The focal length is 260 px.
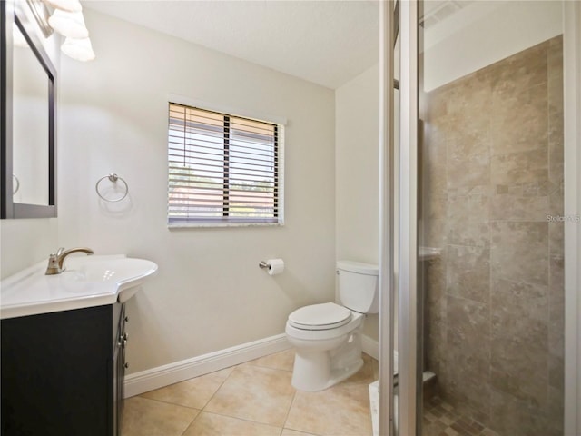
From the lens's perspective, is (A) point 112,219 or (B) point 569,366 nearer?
(B) point 569,366

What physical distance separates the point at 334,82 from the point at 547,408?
7.75 ft

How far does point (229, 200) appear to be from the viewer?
1945 mm

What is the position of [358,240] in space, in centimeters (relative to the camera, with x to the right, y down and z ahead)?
(57, 19, 215)

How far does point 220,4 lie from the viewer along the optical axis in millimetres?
1458

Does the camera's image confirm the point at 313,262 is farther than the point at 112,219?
Yes

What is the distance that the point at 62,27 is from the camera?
1.11 meters

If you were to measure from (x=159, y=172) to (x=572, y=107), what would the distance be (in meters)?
1.83

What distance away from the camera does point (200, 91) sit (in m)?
1.80

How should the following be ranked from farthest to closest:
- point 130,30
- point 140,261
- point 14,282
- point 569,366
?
point 130,30 → point 140,261 → point 14,282 → point 569,366

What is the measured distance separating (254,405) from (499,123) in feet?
5.71

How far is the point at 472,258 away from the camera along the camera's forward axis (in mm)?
665

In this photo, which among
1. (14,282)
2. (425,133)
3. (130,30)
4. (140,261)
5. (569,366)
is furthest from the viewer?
(130,30)

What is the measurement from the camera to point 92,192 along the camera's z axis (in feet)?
4.86

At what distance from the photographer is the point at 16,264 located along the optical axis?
103 centimetres

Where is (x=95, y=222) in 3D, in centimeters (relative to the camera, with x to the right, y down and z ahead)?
(-113, 3, 149)

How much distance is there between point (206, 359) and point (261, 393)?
48 cm

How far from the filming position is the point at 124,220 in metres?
1.56

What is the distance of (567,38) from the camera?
1.68 ft

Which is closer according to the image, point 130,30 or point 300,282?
point 130,30

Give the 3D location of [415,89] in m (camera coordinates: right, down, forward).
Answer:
(0.35, -0.36, 0.71)

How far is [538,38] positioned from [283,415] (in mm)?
1816

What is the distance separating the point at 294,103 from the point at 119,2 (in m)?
1.27
